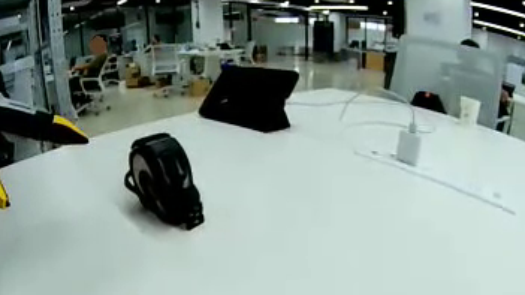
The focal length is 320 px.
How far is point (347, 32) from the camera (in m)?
4.907
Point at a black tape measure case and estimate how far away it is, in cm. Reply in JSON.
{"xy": [160, 171], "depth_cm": 31.6}
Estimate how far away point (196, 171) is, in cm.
45.9
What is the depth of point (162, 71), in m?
4.827
